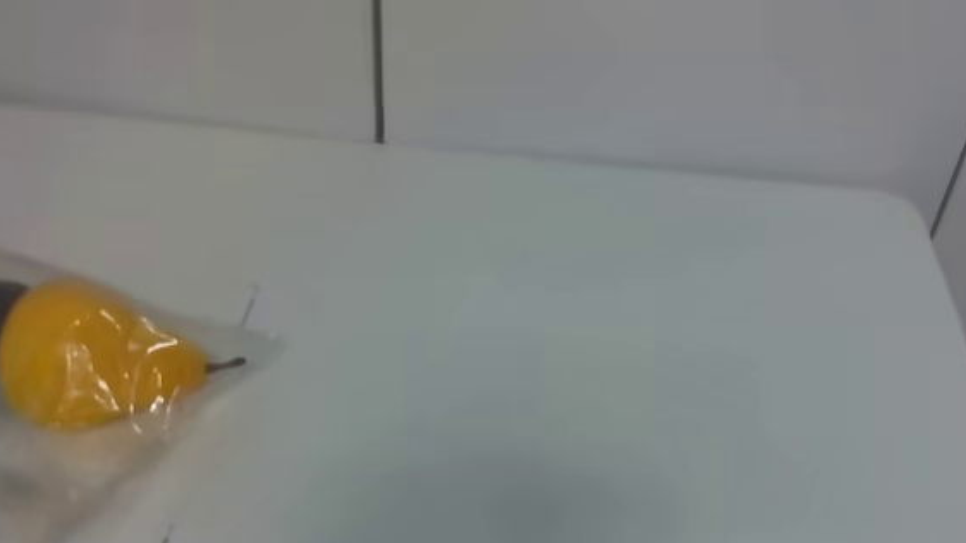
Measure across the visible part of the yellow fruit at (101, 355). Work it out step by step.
Physical size: about 6.6 cm
Edges: (60, 430), (129, 307)
Apparent size = sqrt((129 - 60)^2 + (430 - 307)^2) = 141 px
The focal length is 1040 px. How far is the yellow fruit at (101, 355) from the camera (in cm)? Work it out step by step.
Depth = focal length * physical size / apparent size = 1040 * 6.6 / 141 = 48.7 cm
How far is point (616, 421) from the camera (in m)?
0.555
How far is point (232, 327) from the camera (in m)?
0.576
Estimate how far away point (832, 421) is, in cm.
57.3
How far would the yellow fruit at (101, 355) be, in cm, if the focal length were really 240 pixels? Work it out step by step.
Depth = focal length * physical size / apparent size = 240 * 6.6 / 141 = 11.2 cm
